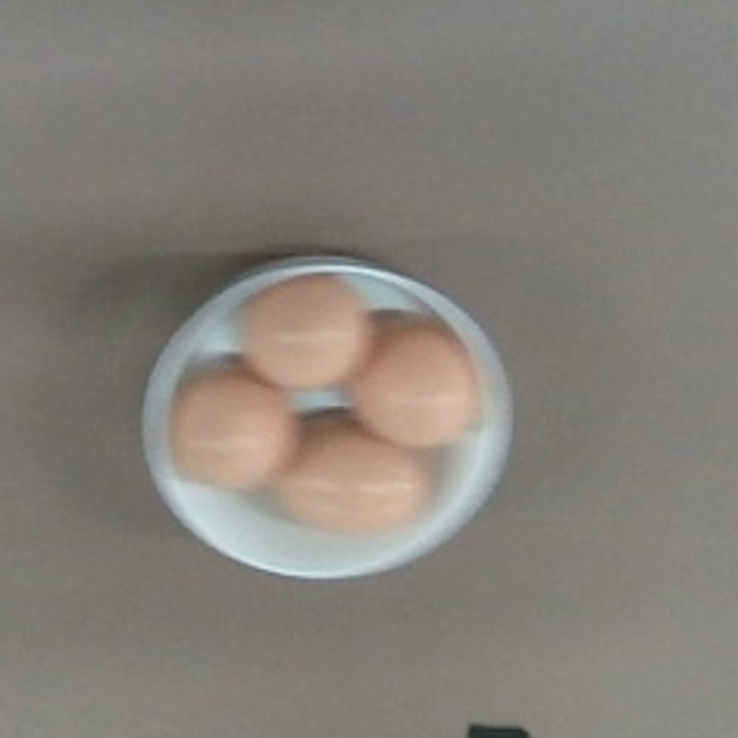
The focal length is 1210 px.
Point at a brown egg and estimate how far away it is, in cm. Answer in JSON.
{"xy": [308, 323], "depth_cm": 39.5}
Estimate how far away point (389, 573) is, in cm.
49.0
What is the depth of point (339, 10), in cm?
40.8
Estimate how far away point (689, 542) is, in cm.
48.5
